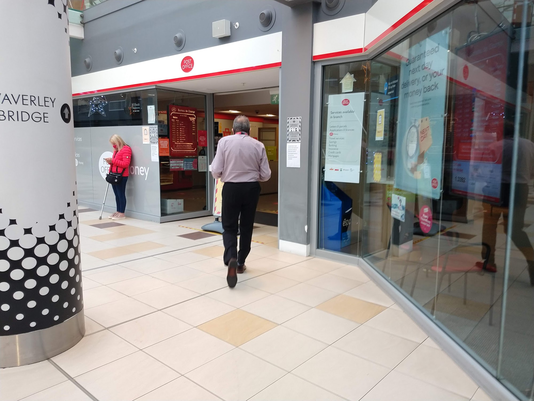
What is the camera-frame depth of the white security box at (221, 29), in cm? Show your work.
Opposite edges: (221, 19), (221, 37)
Real size across the view ≈ 25.4 cm
Apparent size = 37 − 19 = 18 px
Focal length ≈ 390 px
Depth = focal length × real size ÷ apparent size = 390 × 25.4 ÷ 18 = 550.3 cm
